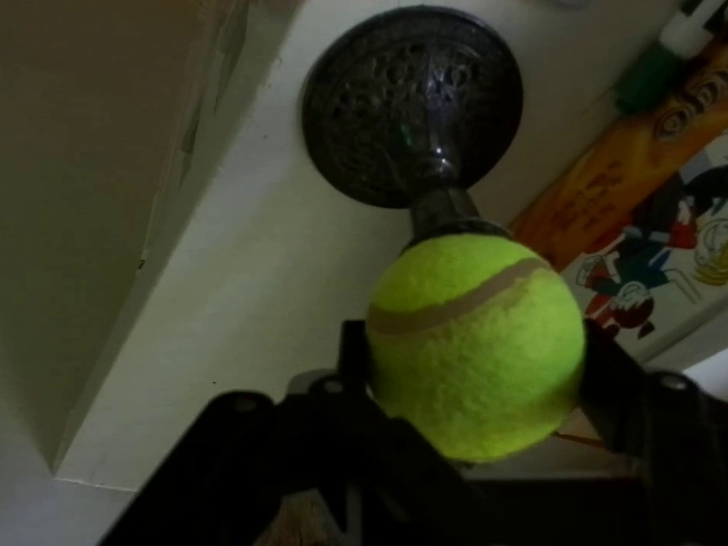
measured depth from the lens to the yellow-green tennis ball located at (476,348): 13.3 centimeters
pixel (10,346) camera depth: 49.3 centimeters
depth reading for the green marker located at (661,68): 21.7 centimeters
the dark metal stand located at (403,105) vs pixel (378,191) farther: pixel (378,191)
